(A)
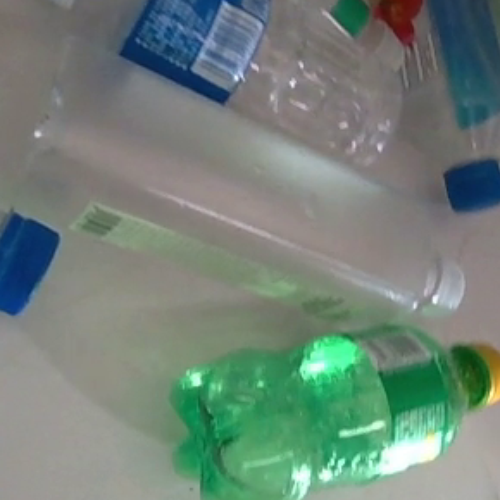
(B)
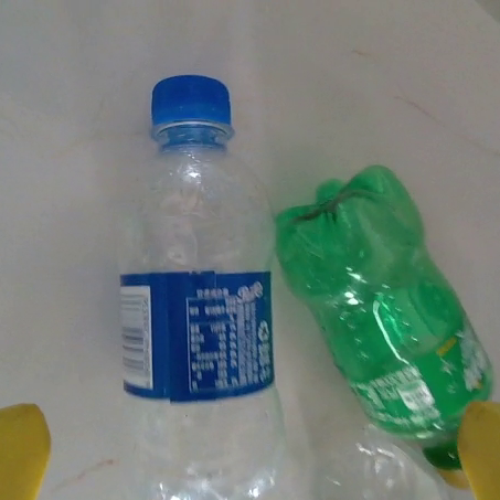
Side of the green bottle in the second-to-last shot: right.
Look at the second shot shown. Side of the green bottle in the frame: right.
